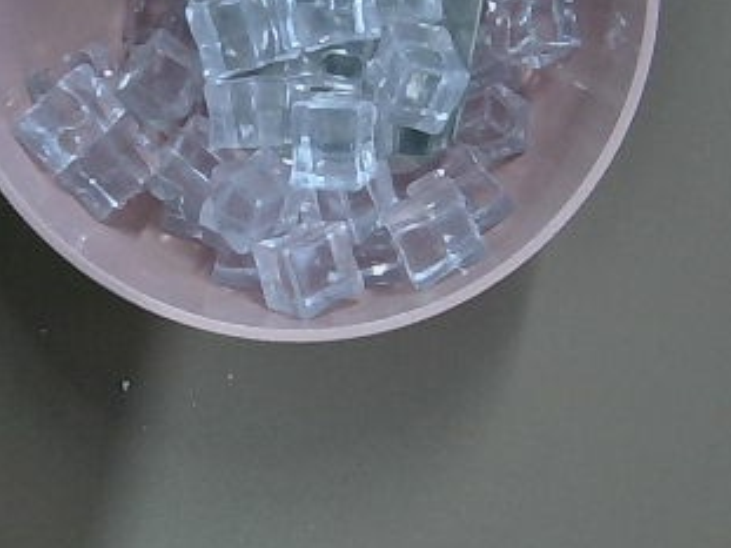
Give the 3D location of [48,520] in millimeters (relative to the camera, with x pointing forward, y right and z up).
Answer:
(378, -112, -87)

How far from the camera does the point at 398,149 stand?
0.316m

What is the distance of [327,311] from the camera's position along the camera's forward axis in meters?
0.313

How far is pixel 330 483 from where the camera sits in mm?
386

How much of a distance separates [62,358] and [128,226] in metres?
0.072

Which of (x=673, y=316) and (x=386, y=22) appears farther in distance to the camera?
(x=673, y=316)

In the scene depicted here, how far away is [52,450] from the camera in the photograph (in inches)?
14.91

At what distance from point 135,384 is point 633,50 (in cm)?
20.0

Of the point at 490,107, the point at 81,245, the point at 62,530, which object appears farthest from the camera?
the point at 62,530

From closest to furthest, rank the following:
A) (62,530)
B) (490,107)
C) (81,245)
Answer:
(81,245), (490,107), (62,530)

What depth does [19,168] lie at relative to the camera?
0.987ft

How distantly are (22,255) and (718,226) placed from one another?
249mm

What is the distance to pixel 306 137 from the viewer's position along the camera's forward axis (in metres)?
0.303

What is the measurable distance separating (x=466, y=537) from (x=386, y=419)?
50 mm

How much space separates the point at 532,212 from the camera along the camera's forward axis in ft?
1.027

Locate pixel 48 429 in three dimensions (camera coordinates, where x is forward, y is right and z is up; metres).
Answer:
(0.379, -0.112, -0.055)

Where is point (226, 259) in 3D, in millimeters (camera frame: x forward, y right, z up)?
(331, -43, 4)

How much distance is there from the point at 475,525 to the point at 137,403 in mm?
128

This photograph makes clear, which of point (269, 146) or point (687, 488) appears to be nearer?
point (269, 146)

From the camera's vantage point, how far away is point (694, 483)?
0.396 m

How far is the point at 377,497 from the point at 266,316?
108mm

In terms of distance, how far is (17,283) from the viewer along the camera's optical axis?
37.9 cm

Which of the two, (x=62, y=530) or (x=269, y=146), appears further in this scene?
(x=62, y=530)
